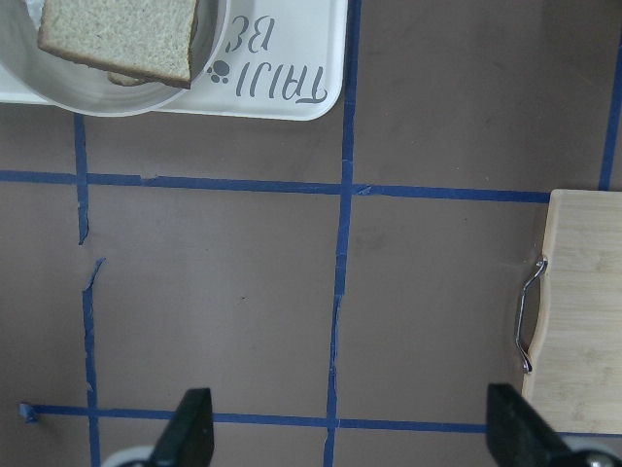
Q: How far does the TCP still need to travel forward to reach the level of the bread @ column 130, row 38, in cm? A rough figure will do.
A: 18 centimeters
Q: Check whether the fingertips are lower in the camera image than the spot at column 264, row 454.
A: no
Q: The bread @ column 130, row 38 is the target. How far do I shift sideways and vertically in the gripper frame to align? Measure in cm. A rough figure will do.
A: 14 centimeters left; 18 centimeters up
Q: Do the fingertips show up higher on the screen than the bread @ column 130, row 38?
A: no
